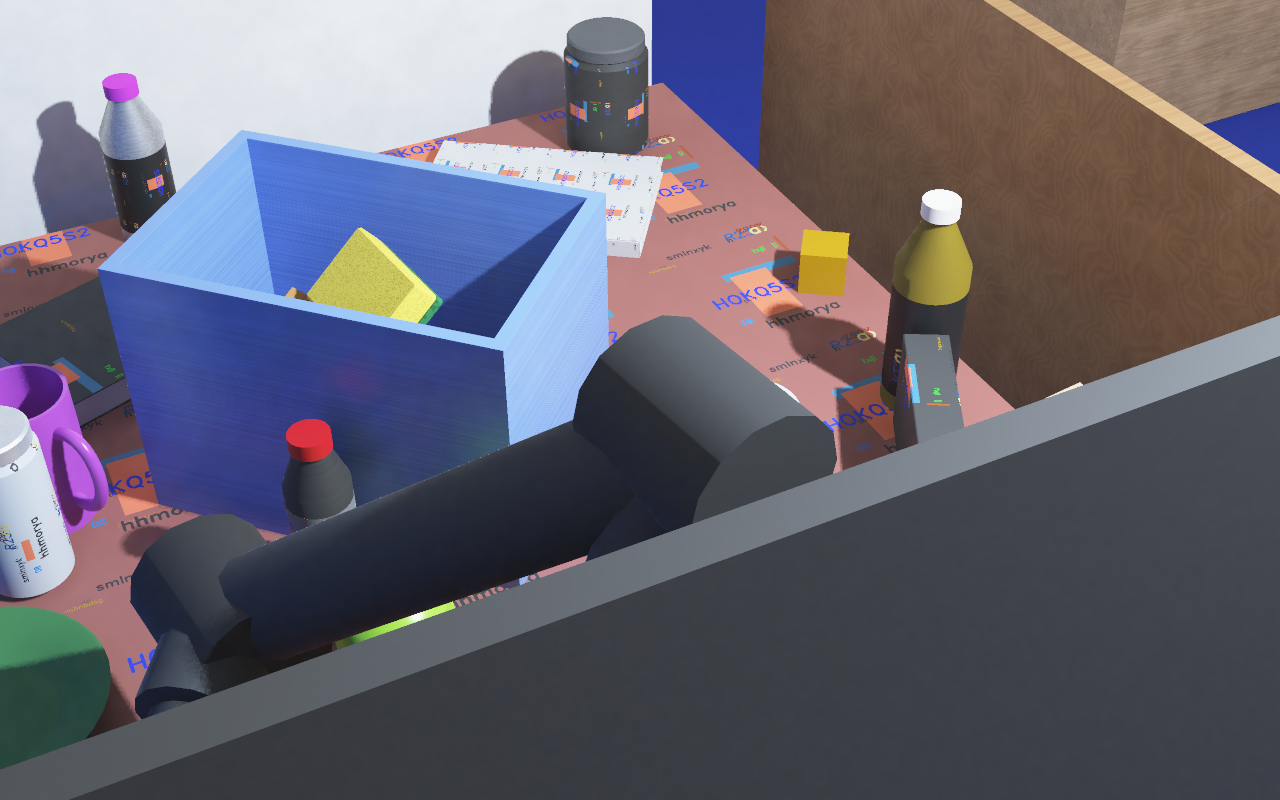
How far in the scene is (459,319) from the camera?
1.298m

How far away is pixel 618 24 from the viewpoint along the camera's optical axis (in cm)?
161.5

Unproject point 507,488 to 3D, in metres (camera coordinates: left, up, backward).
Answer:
(0.066, -0.044, -0.805)

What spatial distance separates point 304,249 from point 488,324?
162 mm

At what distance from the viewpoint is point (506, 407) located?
42.23 inches

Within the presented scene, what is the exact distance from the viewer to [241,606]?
916 millimetres

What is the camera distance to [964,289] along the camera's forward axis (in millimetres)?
1263

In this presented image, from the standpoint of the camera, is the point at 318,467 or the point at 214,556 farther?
the point at 318,467

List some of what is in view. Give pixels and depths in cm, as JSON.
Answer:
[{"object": "bottle", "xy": [134, 154], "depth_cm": 146.8}, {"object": "jar", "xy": [606, 86], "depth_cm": 158.9}]

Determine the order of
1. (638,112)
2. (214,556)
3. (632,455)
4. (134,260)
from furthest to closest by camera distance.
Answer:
(638,112), (134,260), (214,556), (632,455)

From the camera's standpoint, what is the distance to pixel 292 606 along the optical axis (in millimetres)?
895

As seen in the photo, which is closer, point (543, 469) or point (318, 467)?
point (543, 469)

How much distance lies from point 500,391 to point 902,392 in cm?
36.1

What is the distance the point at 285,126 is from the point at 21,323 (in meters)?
0.376

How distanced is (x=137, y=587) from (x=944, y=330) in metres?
0.644

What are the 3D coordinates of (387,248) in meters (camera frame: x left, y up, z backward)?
(0.185, 0.111, -1.188)

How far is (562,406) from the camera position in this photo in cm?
119.1

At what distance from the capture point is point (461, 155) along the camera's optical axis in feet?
5.332
